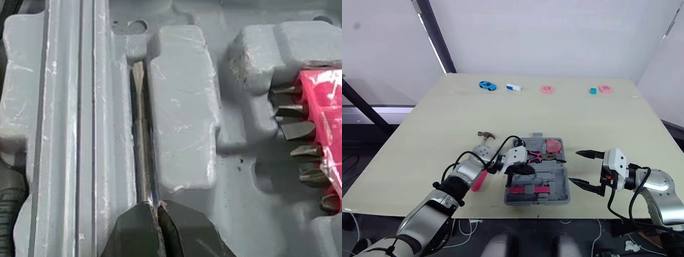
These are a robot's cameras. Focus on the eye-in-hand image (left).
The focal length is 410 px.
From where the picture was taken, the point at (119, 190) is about 4 inches away.
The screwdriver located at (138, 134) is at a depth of 5 inches.
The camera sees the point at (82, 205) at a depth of 4 inches.
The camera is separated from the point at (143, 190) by 4 inches.
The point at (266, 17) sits 7 inches from the camera.
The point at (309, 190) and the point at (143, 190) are 2 inches apart.
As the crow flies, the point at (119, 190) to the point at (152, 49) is 2 inches.
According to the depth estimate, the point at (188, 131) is 5 inches from the camera.
